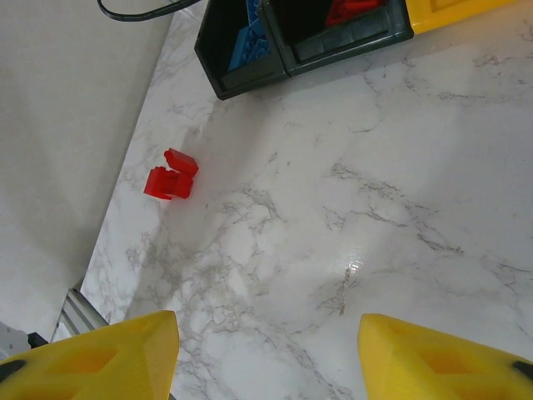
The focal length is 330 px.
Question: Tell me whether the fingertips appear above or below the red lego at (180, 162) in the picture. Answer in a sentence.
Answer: The fingertips appear below the red lego at (180, 162) in the picture.

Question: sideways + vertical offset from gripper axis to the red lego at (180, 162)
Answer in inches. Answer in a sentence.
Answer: The sideways and vertical offset from the gripper's axis to the red lego at (180, 162) is 4.7 inches to the left and 2.4 inches down.

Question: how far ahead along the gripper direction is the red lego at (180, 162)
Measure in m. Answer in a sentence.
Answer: The axial distance from the jaws to the red lego at (180, 162) is 0.348 meters.

